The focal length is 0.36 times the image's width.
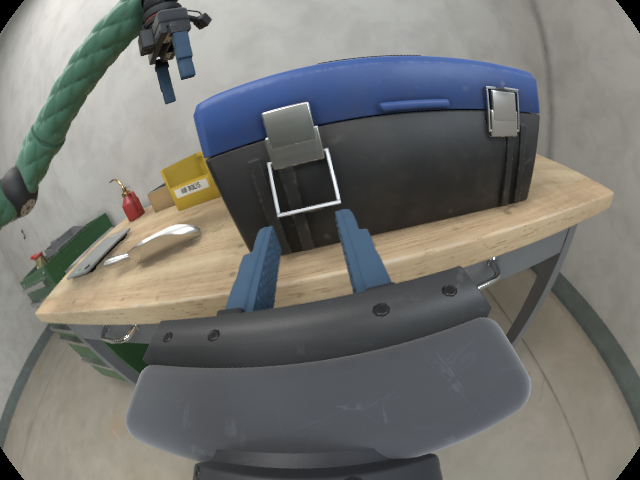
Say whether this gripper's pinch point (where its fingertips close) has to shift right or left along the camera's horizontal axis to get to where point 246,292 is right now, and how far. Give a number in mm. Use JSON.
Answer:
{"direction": "left", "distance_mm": 23}

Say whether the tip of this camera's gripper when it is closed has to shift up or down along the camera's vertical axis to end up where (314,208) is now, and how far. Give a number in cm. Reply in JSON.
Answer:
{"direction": "up", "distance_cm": 2.0}

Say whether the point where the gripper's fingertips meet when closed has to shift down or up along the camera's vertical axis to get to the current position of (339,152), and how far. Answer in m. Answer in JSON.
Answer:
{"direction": "up", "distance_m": 0.070}

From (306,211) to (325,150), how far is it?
0.178 ft

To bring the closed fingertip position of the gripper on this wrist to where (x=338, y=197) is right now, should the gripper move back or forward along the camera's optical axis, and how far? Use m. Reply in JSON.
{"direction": "forward", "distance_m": 0.032}

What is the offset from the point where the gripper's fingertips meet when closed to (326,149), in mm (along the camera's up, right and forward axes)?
(70, 14, 31)

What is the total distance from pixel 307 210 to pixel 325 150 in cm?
5.3

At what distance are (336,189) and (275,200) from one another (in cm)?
5.1

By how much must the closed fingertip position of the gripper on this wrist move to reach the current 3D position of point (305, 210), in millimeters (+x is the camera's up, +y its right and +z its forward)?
(18, -3, 34)

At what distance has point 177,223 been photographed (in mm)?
456

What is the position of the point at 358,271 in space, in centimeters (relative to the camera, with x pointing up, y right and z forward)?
(-1.3, 1.6, 9.3)

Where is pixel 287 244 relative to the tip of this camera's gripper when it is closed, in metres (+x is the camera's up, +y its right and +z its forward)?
(-0.010, -0.024, 0.079)

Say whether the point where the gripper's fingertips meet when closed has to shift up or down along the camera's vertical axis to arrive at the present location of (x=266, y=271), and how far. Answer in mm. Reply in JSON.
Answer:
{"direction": "down", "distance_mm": 22}

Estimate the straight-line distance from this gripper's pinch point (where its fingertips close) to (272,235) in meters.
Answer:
0.024

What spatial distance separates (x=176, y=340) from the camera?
0.061m

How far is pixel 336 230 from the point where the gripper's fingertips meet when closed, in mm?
86

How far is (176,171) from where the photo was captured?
55.2cm

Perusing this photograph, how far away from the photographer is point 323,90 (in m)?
0.160

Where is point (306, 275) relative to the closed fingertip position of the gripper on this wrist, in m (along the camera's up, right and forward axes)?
(-0.039, -0.004, 0.061)

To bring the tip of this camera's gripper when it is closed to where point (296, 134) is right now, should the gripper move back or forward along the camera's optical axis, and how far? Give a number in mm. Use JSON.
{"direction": "forward", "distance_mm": 21}
